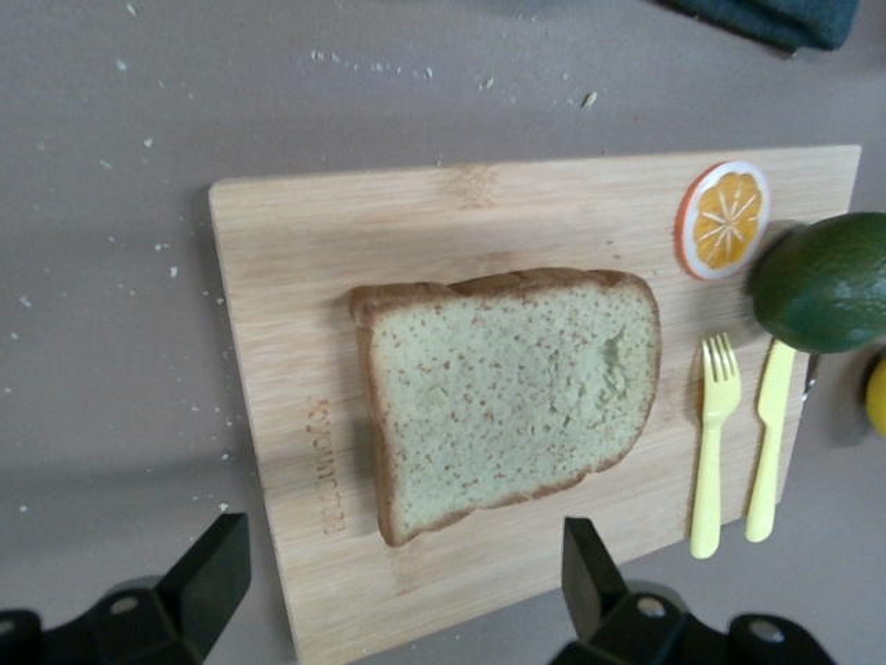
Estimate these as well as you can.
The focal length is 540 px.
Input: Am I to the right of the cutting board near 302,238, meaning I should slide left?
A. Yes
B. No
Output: A
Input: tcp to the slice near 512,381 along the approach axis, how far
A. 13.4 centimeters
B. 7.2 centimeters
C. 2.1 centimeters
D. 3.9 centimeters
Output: B
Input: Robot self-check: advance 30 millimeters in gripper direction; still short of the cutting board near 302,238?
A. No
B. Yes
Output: B
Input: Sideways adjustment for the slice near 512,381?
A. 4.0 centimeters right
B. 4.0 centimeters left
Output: A
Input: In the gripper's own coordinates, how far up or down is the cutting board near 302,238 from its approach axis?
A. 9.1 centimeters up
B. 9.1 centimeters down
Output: A
